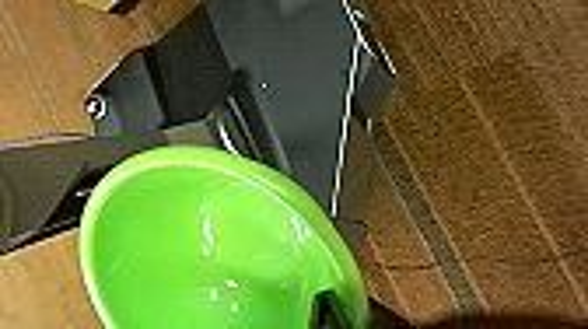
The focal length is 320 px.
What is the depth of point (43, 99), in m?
1.308
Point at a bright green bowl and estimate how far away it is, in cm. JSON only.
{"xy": [211, 250], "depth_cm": 17.3}
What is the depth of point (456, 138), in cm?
71.3
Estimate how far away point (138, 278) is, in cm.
16.1
